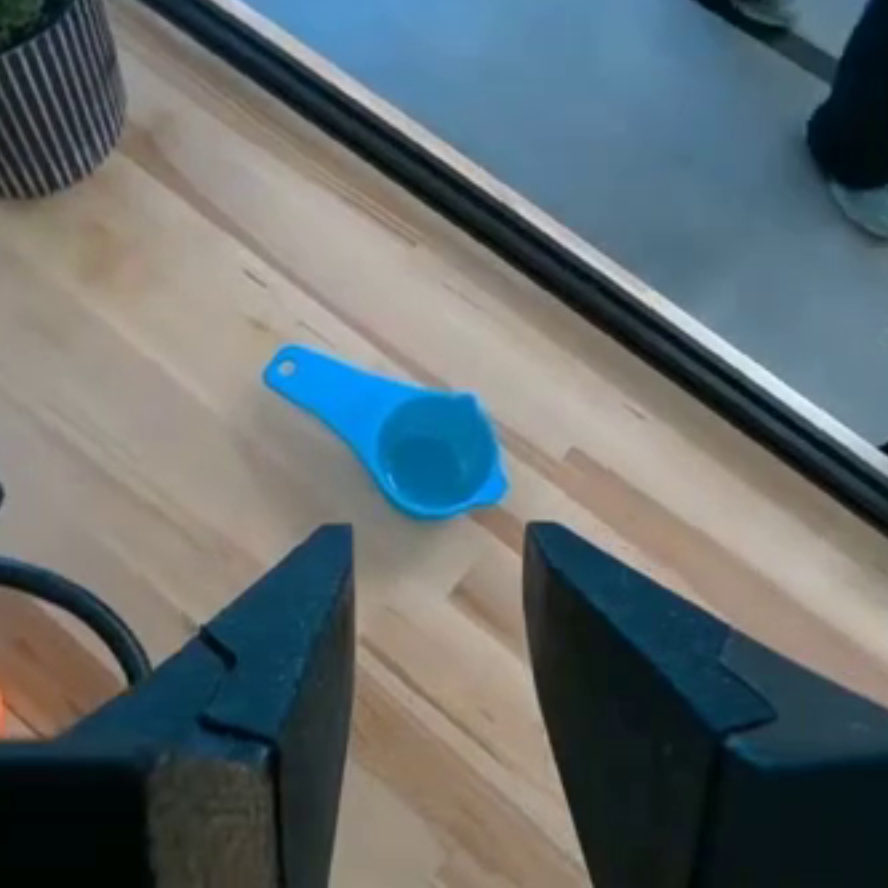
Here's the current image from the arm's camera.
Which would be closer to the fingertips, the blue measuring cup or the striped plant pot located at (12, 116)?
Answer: The blue measuring cup
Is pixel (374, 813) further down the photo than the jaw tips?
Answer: Yes
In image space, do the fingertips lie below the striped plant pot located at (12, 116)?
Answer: Yes
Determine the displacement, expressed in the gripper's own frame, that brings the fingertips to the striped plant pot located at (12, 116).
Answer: Left: 0.199 m, then up: 0.043 m, then forward: 0.380 m
